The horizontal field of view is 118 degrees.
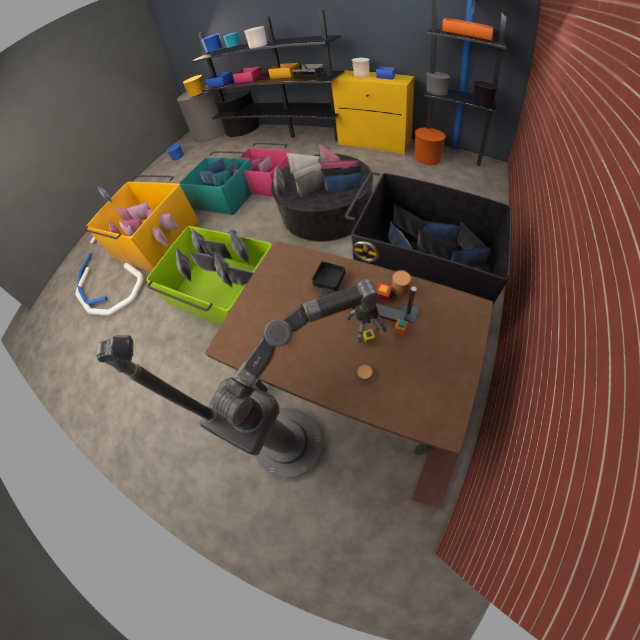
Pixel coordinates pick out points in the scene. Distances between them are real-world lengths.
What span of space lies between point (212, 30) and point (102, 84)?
5.883 ft

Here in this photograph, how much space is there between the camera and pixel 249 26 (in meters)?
2.833

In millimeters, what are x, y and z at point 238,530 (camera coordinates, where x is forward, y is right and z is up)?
(1713, -546, -1411)

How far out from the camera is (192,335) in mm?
2514

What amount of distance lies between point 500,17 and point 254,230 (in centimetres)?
362.9

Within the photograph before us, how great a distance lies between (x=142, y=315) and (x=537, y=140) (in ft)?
13.001

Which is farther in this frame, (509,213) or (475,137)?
(475,137)

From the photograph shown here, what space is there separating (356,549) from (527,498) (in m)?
1.191

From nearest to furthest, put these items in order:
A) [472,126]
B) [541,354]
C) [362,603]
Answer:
[541,354] → [362,603] → [472,126]

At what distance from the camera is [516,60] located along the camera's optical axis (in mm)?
2075

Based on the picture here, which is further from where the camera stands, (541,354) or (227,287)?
(227,287)

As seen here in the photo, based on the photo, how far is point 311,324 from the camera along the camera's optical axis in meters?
1.529

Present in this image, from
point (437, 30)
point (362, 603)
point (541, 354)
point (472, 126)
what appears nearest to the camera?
point (541, 354)

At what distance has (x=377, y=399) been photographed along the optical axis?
4.284 ft

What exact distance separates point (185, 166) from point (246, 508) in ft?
14.814

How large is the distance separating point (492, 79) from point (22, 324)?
683.4 centimetres

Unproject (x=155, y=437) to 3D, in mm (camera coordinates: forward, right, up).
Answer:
(2096, -1291, -922)

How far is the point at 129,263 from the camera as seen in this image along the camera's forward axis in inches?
121.28

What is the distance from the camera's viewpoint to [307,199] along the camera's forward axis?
2581 millimetres

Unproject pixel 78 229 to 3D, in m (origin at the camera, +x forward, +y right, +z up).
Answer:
(3.555, -3.615, 1.355)

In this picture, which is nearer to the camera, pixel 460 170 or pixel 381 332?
pixel 381 332

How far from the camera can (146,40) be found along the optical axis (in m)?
2.987

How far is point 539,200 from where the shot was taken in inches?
68.99
